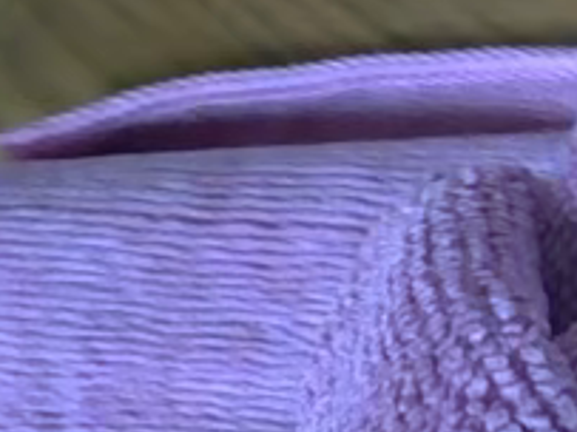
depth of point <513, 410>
2.7 inches

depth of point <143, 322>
5.7 inches

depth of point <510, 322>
2.9 inches

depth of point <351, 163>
5.9 inches

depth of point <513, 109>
6.1 inches

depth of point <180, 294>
5.7 inches

